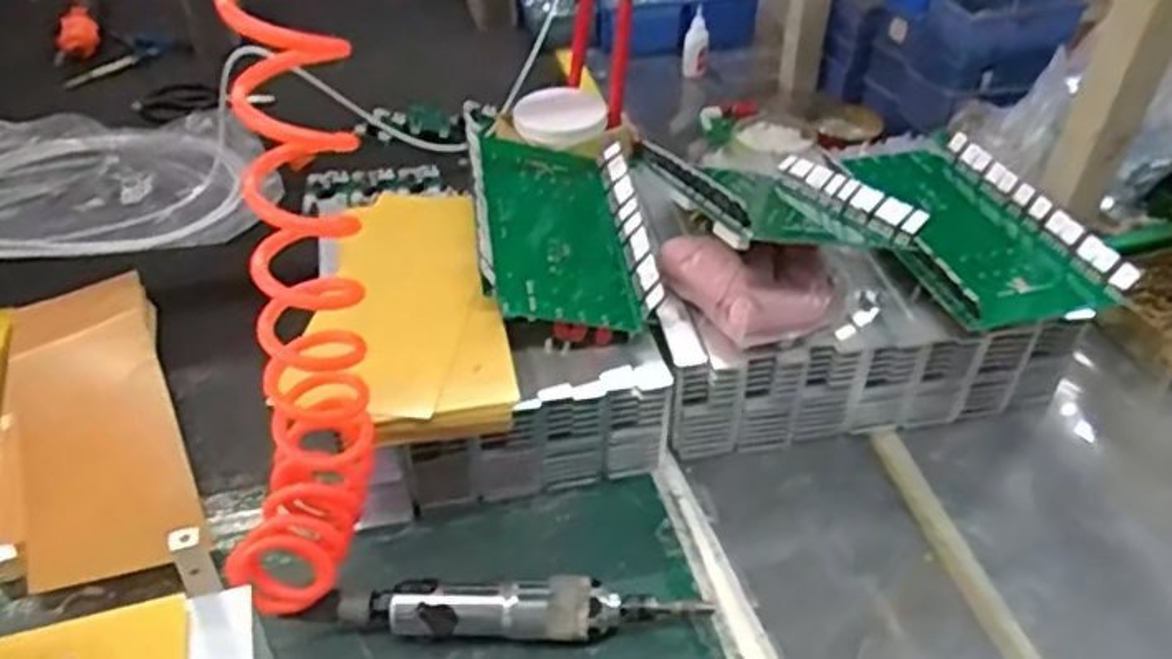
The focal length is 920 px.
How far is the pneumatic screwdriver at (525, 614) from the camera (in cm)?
62.8
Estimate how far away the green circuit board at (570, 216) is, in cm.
79.3
